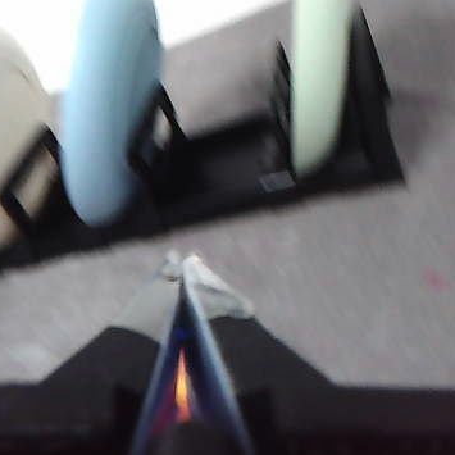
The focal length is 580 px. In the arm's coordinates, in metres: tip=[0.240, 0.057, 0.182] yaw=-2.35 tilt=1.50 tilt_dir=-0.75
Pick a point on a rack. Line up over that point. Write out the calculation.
Rack: pixel (186, 181)
Where the gripper would land: below the image
Error right in the image ≈ -0.055 m
Error up in the image ≈ 0.332 m
Image right, in the arm's axes = (cos(yaw), sin(yaw)) = (cos(-2.35), sin(-2.35)) = (-0.703, -0.711)
Image up, in the arm's axes = (-sin(yaw), cos(yaw)) = (0.711, -0.703)
Move = error right × image right + error up × image up = -0.055 × (-0.703, -0.711) + 0.332 × (0.711, -0.703) = (0.275, -0.194) m
Goal = tip + move = (0.240, 0.057) + (0.275, -0.194) = (0.515, -0.137) m
Length of the move = √(0.275² + (-0.194)²) = 0.337 m
Lined up to begin with (within 0.02 m)? 0.337 ≥ 0.02, so no
